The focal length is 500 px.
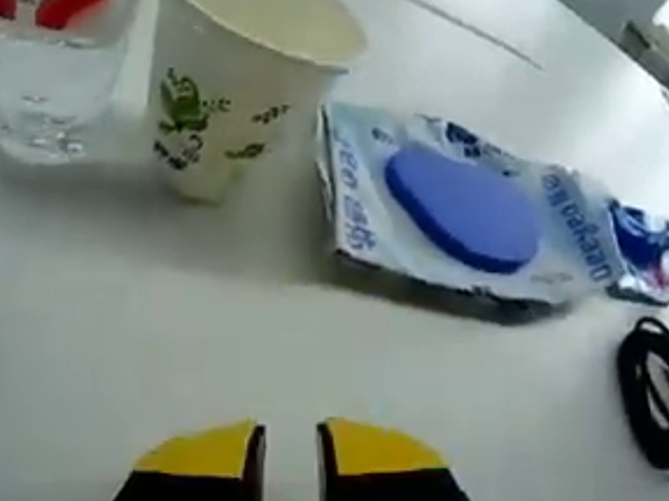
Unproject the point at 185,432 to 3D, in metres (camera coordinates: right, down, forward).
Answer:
(-0.044, 0.056, 0.139)

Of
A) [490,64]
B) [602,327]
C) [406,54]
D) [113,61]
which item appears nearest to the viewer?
[113,61]

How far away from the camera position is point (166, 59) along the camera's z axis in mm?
143

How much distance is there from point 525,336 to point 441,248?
6.7cm

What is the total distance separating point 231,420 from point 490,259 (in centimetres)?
15.1

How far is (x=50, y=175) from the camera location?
161mm

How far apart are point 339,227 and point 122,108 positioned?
10.8 cm

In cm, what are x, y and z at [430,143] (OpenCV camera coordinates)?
(5.6, -6.1, 27.6)

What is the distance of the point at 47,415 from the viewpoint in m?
0.119

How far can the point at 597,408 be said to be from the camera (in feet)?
0.782

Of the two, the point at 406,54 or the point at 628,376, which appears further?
the point at 406,54

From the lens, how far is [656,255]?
1.196 feet

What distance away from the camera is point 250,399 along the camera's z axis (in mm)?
155

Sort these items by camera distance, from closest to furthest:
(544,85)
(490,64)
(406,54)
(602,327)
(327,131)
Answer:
(327,131) → (602,327) → (406,54) → (490,64) → (544,85)

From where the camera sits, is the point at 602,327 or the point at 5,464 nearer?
the point at 5,464

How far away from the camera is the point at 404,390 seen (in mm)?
187

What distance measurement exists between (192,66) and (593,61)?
2.989ft

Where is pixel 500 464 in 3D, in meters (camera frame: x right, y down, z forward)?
(0.071, 0.091, 0.187)

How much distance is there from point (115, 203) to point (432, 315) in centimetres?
14.1

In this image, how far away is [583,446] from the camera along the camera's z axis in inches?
8.55

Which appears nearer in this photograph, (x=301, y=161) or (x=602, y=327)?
(x=301, y=161)

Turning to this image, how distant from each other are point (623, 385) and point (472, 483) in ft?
0.475

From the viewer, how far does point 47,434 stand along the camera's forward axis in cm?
11.6
